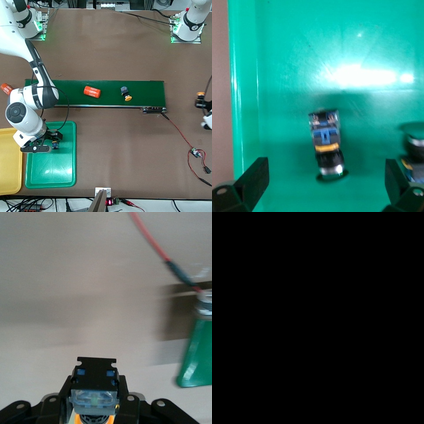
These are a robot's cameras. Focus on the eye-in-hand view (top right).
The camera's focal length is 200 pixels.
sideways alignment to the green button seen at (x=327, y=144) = 0.4 centimeters left.
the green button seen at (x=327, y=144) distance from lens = 20.8 centimeters.
